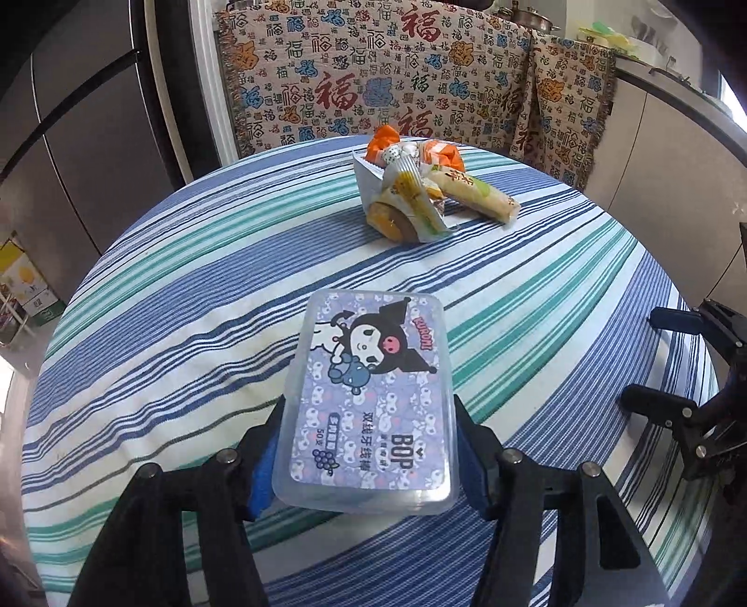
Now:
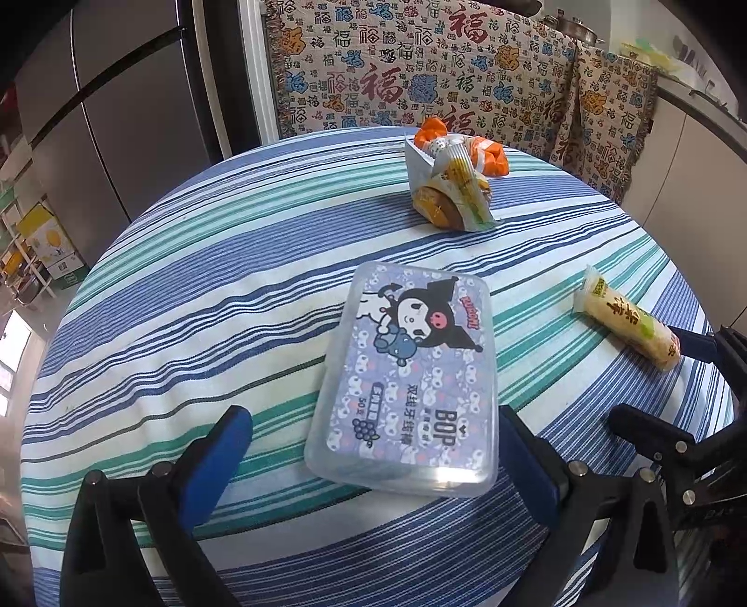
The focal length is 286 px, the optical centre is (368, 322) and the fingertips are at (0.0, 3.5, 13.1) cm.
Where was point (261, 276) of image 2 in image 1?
[222, 311]
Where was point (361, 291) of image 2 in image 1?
[314, 321]
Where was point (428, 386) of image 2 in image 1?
[383, 412]
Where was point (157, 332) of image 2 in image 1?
[131, 375]
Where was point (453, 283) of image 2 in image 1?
[405, 304]
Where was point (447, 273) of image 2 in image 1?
[400, 294]
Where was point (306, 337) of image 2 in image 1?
[269, 373]
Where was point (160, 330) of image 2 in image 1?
[134, 372]
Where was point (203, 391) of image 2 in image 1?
[180, 430]
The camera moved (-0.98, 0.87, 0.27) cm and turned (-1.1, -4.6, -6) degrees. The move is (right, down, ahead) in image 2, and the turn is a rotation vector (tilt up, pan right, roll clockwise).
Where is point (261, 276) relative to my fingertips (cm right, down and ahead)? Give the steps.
Match in image 1: (222, 311)
Lens distortion: small
Without the rotation = (222, 311) rotated by (1.1, 4.6, 6) degrees = (252, 292)
Disparity in y = 292 - 276 = 16 px
Pixels from centre = 292 - 322 = -30 px
Depth = (focal length * move down - pixels from centre * move ahead) / disparity = (286 * 0.87 - (-30) * 0.27) / 16 = (248.82 - (-8.1)) / 16 = 256.92 / 16 = 16.1 cm
Right of the camera ~ -6.4 cm
Down from the camera ~ -2.7 cm
From the fingertips = (right, down, depth) - fingertips = (-6.4, -2.7, 16.1) - (0.0, 3.5, 13.1) = (-6.4, -6.2, 3.0) cm
Would the fingertips close on that exact spot? no
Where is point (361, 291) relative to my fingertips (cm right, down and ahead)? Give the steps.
Match in image 1: (314, 321)
Lens distortion: small
Without the rotation = (314, 321) rotated by (1.1, 4.6, 6) degrees = (338, 311)
Disparity in x = 338 - 361 = -23 px
Pixels from centre = 338 - 368 = -30 px
Depth = (focal length * move right - pixels from centre * move ahead) / disparity = (286 * (-0.98) - (-30) * 0.27) / (-23) = (-280.28 - (-8.1)) / (-23) = -272.18 / (-23) = 11.8 cm
Right of the camera = (x - centre x) * depth / focal length = (361 - 368) * 11.8 / 286 = -0.3 cm
Down from the camera = (y - centre y) * depth / focal length = (291 - 322) * 11.8 / 286 = -1.3 cm
From the fingertips = (right, down, depth) - fingertips = (-0.3, -1.3, 11.8) - (0.0, 3.5, 13.1) = (-0.3, -4.8, -1.3) cm
Would the fingertips close on that exact spot? no
